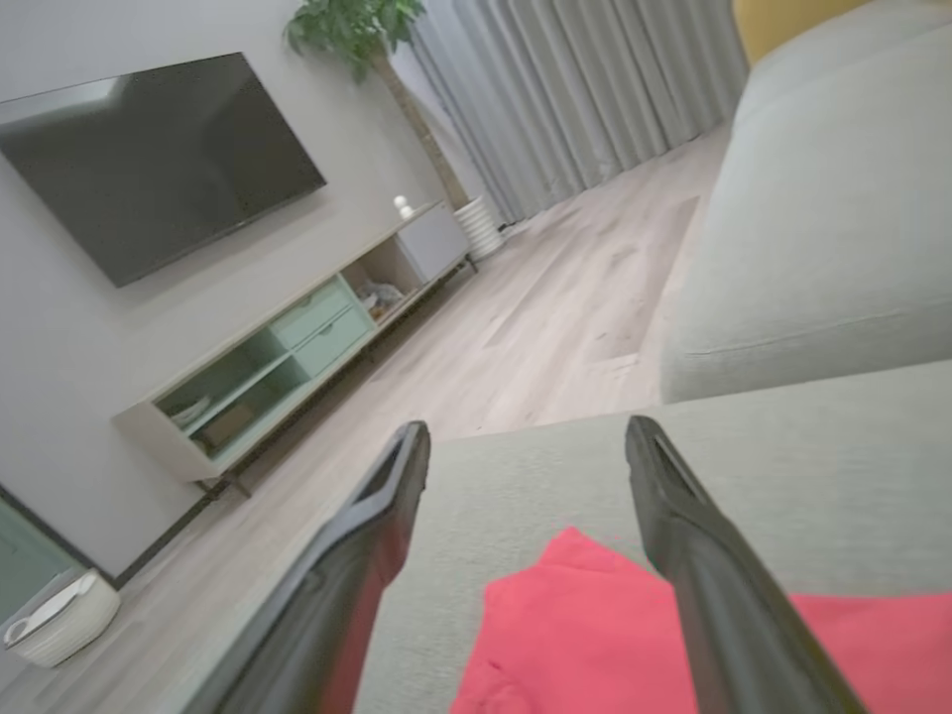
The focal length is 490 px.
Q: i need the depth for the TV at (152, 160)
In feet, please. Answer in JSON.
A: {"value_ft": 6.3}
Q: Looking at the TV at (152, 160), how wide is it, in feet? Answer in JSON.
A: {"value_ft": 2.4}
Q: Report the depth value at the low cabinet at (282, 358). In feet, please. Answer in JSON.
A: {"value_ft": 6.7}
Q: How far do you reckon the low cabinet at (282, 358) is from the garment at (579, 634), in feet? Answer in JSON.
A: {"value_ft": 6.9}
